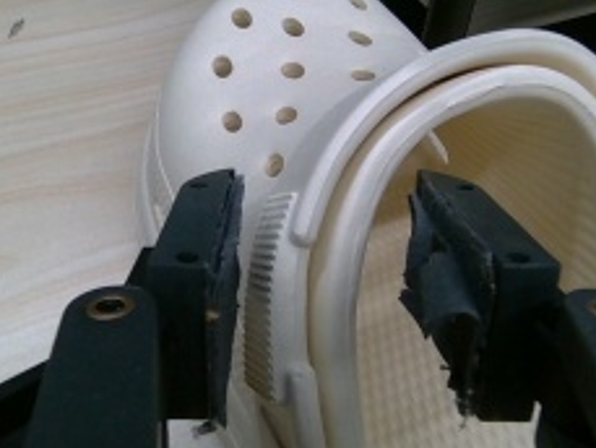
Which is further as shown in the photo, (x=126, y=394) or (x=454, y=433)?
(x=454, y=433)

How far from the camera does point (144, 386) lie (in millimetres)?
58

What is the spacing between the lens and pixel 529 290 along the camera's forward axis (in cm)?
7.5

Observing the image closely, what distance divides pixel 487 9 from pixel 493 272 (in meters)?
0.26

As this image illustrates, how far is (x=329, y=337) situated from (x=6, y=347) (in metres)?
0.14

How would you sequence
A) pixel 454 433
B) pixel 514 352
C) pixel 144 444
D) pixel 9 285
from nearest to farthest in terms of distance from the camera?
1. pixel 144 444
2. pixel 514 352
3. pixel 454 433
4. pixel 9 285

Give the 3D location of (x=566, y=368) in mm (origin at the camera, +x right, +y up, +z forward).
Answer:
(32, -17, 70)

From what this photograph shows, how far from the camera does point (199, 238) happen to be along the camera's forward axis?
0.269ft

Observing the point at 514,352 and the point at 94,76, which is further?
the point at 94,76

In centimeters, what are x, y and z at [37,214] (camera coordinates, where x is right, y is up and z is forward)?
(-9.9, 0.4, 21.1)

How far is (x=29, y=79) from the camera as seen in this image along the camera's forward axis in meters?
0.26

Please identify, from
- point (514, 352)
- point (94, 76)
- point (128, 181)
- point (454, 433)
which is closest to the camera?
point (514, 352)

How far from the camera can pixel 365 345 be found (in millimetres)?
185

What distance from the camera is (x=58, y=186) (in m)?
0.22

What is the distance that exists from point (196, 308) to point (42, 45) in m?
0.25

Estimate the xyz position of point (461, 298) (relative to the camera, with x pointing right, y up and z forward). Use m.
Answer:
(0.023, -0.010, 0.081)

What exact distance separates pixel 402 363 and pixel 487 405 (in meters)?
0.10

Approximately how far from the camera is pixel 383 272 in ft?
0.66

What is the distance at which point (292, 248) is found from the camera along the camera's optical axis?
0.09 meters

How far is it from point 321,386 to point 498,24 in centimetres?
25.3

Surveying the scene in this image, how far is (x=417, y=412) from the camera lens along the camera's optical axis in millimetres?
172
